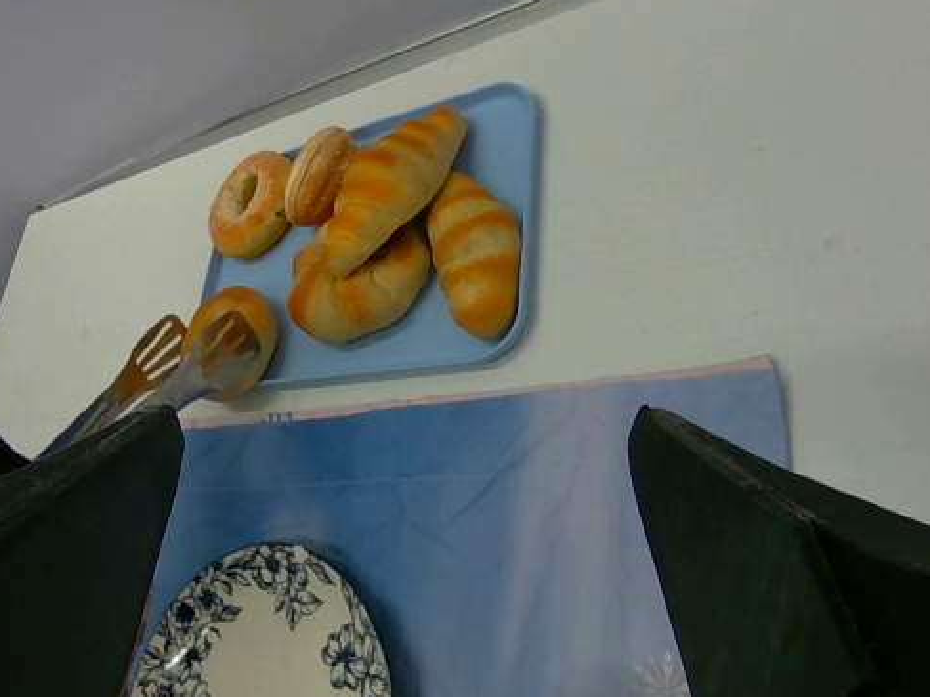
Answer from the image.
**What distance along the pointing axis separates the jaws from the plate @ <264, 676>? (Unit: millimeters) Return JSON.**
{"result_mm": 55}

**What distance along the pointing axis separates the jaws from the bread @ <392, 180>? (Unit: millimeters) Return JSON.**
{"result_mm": 308}

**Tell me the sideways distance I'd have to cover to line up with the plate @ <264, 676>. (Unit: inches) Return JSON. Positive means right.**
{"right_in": -3.4}

